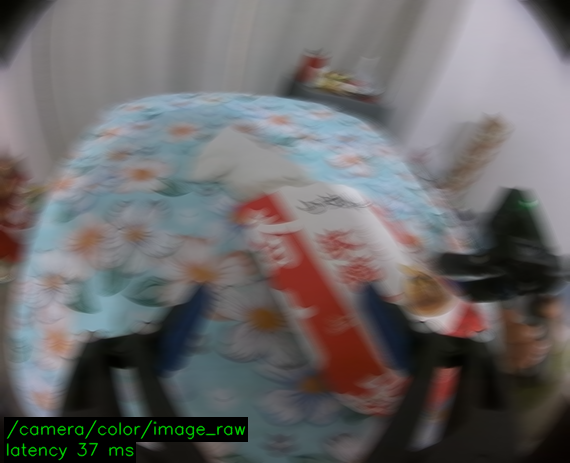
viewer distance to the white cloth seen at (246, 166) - 24.0 cm
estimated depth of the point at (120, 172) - 19.3 cm
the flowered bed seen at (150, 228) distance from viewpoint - 16.4 cm
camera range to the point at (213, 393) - 10.4 cm
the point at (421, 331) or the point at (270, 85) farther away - The point at (270, 85)
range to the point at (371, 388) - 9.1 cm
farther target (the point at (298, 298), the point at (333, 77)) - The point at (333, 77)
